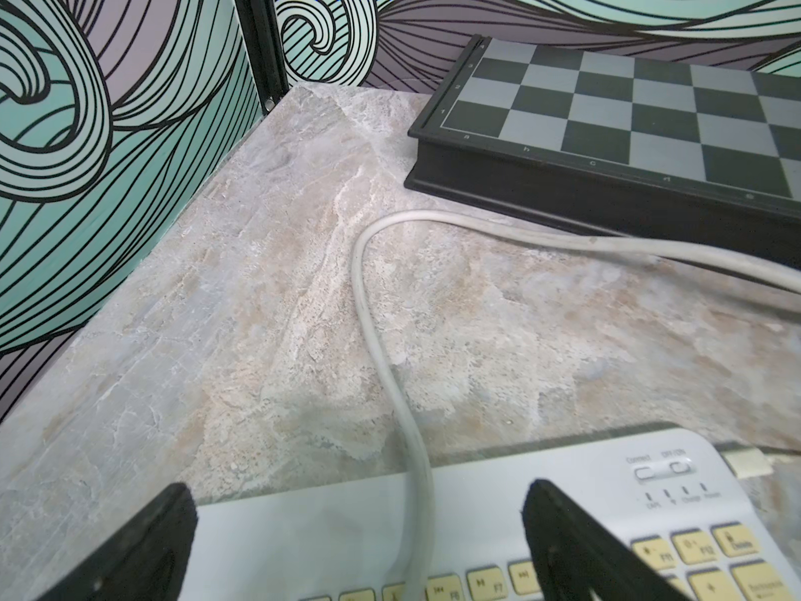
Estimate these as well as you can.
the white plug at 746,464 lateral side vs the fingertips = right
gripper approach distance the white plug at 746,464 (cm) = 4
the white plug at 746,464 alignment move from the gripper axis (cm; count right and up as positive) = (18, -4)
